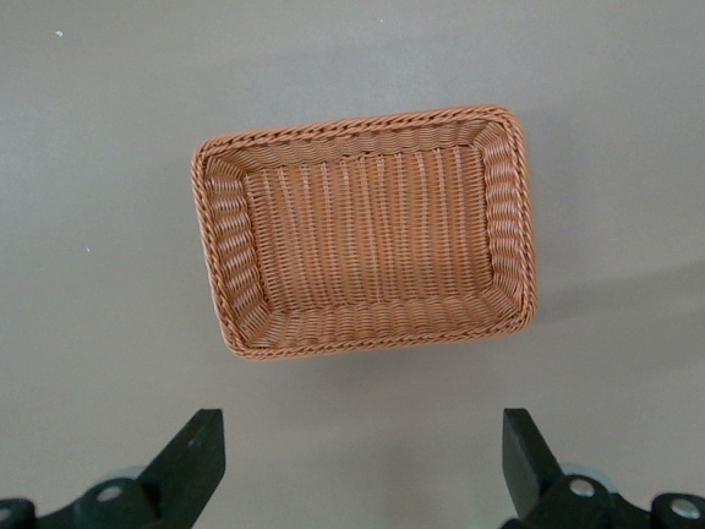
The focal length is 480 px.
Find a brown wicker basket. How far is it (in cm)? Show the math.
Pixel: (359, 234)
Endpoints: (205, 251), (530, 216)
Span in the image = √((530 - 205)² + (251 - 216)²) = 327 px
Actual span ≈ 34.0 cm
Distance = focal length · actual span / span in the image = 480 · 34.0 / 327 = 49.9 cm
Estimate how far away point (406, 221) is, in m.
0.550
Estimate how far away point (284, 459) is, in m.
0.600
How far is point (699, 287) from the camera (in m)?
0.563
